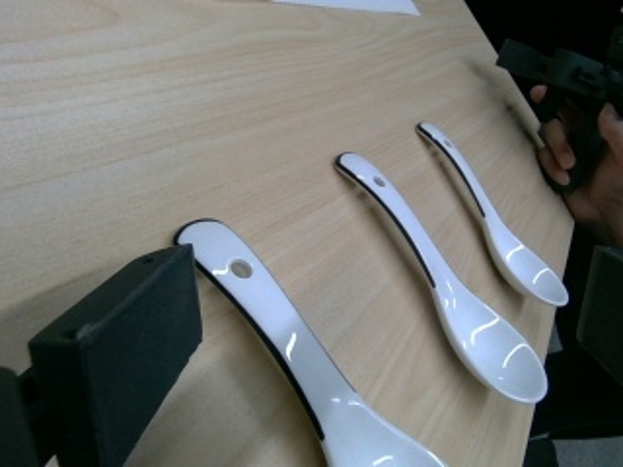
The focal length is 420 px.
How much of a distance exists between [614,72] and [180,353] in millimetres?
370

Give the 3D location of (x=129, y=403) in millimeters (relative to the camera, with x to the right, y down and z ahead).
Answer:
(-29, 27, 69)

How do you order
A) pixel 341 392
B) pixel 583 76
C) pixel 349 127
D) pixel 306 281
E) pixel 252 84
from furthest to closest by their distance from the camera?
pixel 583 76 → pixel 349 127 → pixel 252 84 → pixel 306 281 → pixel 341 392

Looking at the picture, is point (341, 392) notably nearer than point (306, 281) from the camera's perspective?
Yes

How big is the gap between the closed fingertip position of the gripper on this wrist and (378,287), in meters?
0.06

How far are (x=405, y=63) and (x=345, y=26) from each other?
5.7cm

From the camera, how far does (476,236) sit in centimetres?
24.4

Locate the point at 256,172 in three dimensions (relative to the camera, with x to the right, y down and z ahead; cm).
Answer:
(-1.9, -2.2, 15.3)

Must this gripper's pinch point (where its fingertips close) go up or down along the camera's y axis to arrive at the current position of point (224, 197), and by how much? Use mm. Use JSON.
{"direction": "up", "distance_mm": 19}

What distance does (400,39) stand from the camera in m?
0.29

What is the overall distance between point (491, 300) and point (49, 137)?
208 millimetres

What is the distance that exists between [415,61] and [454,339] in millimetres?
209

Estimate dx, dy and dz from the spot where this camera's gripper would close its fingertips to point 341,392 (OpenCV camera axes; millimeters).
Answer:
(-12, 38, 9)

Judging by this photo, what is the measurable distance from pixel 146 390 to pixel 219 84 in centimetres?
11.9

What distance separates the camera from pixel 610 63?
0.35 metres

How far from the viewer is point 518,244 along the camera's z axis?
0.812ft

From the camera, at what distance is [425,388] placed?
0.16m

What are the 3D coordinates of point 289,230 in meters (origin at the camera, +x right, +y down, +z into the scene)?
(-0.008, -0.001, 0.152)

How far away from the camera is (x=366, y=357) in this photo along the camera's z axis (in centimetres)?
14.9

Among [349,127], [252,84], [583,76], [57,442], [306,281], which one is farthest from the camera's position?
[583,76]

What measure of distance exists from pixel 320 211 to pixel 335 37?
12.0cm

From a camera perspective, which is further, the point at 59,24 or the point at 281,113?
the point at 281,113

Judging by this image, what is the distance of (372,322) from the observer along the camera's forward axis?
0.521ft

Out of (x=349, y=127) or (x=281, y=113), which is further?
(x=349, y=127)

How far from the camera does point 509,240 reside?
243mm

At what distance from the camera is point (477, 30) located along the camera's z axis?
0.46m

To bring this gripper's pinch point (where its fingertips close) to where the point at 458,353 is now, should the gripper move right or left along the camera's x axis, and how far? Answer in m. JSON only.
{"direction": "right", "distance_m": 0.041}
